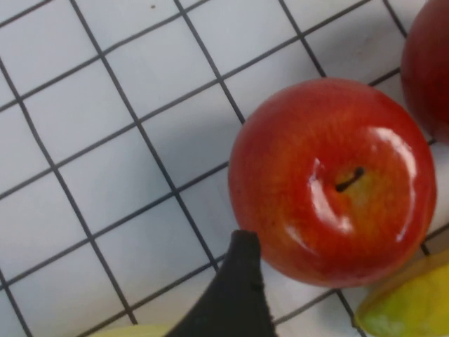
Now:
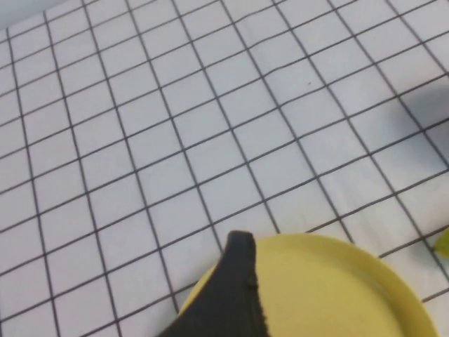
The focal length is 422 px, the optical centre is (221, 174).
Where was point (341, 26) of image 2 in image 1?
out of view
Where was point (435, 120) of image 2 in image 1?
hidden
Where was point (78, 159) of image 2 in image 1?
out of view
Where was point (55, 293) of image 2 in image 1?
out of view
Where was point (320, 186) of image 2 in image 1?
[180, 208]
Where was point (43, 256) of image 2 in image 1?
out of view
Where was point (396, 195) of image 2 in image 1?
hidden
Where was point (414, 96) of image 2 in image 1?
[329, 41]
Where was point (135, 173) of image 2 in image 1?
out of view
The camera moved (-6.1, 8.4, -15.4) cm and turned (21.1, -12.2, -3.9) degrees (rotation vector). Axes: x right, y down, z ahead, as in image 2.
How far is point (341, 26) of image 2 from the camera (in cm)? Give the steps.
Same point in image 1: out of view, so can't triangulate
Estimated depth ≈ 41.0 cm
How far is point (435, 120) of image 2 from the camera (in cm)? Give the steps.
Same point in image 1: hidden, so can't triangulate
Estimated depth ≈ 35.1 cm
